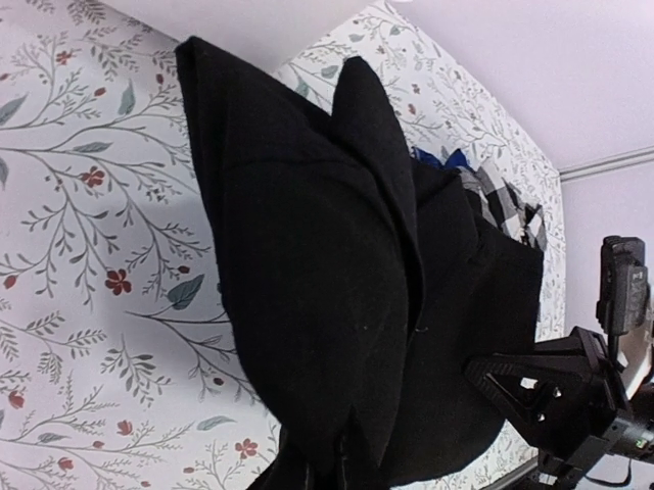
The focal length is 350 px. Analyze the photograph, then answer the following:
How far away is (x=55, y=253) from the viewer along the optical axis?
18.5 centimetres

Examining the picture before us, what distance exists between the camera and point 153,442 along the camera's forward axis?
20.3 cm

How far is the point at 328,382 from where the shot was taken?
84mm

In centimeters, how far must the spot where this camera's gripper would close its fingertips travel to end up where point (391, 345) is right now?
3.0

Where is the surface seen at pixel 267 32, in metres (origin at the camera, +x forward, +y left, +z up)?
(0.209, 0.039, 0.144)

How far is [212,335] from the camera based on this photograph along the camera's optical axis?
9.53 inches

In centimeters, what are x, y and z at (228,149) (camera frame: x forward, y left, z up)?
(8.8, 2.5, 2.4)

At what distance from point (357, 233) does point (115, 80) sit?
24.0cm

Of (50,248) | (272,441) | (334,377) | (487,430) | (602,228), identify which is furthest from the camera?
(602,228)

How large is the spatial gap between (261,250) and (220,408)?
8.07 inches

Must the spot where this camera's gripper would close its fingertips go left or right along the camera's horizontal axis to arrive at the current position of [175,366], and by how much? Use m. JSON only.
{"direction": "left", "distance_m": 0.107}

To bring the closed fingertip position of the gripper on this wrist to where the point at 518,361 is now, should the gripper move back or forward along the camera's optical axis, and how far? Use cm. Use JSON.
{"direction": "forward", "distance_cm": 9.1}

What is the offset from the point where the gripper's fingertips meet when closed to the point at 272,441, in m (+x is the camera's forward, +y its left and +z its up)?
(0.162, 0.043, -0.116)

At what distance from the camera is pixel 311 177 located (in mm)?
96

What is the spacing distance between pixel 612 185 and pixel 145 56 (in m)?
1.011

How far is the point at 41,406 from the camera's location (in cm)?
16.2

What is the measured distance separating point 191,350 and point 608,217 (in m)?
0.949

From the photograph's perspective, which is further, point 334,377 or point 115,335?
point 115,335

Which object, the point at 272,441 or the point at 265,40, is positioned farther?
the point at 272,441

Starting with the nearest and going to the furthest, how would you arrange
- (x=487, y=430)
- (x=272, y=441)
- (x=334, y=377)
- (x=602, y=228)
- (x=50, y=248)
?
(x=334, y=377) → (x=50, y=248) → (x=487, y=430) → (x=272, y=441) → (x=602, y=228)

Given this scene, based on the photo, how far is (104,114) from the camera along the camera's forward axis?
0.211 meters

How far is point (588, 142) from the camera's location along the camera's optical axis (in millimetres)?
649

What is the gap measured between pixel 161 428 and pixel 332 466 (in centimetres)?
20.2

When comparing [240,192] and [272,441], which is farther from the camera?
[272,441]

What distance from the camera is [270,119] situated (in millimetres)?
93

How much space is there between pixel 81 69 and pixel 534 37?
61.5 centimetres

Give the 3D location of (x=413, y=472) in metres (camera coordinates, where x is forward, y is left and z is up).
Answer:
(0.181, -0.056, -0.146)
